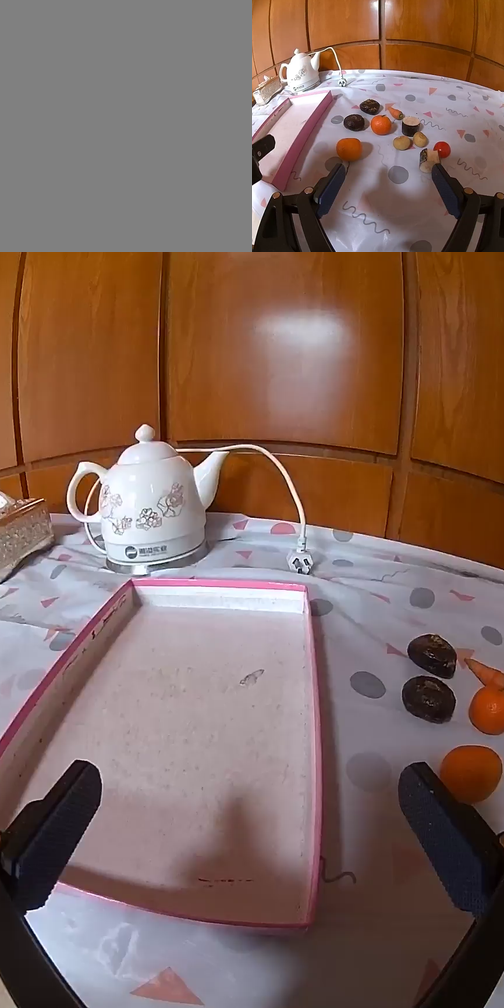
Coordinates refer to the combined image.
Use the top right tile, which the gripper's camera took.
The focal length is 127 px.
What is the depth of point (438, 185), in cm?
9.3
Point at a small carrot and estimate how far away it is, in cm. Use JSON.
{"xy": [395, 112], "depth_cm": 28.2}
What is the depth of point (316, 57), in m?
0.400
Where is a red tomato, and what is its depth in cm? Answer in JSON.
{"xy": [441, 149], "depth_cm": 19.4}
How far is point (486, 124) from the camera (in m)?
0.280
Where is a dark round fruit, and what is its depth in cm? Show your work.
Position in the image: (354, 122)
Endpoints: (343, 122), (365, 122)
Size in the image = 365 - 343 = 22 px
True size ≈ 4.4 cm
Distance from the camera = focal length · true size / size in the image = 127 · 4.4 / 22 = 25.4 cm
